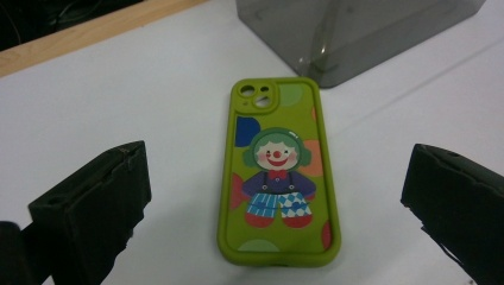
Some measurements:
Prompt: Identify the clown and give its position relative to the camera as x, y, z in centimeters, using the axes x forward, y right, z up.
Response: (17.4, 1.7, -3.1)

